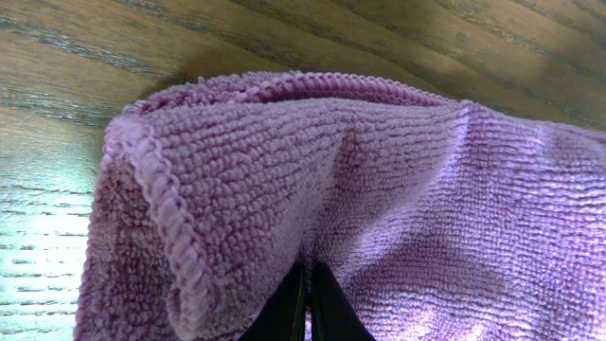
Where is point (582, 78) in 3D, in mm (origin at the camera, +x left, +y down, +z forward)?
(-109, -36, 119)

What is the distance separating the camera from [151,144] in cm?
6.3

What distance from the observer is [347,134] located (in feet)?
0.266

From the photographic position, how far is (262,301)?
3.15 inches

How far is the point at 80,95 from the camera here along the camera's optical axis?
0.068m

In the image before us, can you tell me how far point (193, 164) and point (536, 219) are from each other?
0.114m

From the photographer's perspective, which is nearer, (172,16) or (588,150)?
(172,16)

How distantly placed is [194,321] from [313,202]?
0.134 ft

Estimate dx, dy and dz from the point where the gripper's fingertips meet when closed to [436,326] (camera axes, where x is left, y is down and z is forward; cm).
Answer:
(-4.7, 2.1, 1.1)

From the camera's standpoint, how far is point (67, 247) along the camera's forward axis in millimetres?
75

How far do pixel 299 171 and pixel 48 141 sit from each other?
0.188ft

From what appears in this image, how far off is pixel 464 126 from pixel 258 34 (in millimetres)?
69

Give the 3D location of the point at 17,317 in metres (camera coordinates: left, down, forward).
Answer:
(0.071, 0.036, 0.075)

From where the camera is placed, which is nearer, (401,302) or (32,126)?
(32,126)

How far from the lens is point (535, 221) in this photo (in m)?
0.107

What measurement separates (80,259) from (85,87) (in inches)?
1.67

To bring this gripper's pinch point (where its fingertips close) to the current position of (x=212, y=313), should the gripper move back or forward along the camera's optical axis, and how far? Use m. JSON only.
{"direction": "back", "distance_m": 0.022}

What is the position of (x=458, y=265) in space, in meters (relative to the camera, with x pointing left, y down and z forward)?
(-0.054, 0.033, 0.107)

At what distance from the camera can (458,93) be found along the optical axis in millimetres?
102

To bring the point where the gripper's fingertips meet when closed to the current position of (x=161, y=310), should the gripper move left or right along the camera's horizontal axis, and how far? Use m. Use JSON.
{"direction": "left", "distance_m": 0.036}

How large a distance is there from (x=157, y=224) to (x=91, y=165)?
0.92 inches

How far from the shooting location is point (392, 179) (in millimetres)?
91

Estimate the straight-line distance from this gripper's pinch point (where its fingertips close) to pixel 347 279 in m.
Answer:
0.014

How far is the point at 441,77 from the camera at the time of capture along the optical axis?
0.098 m
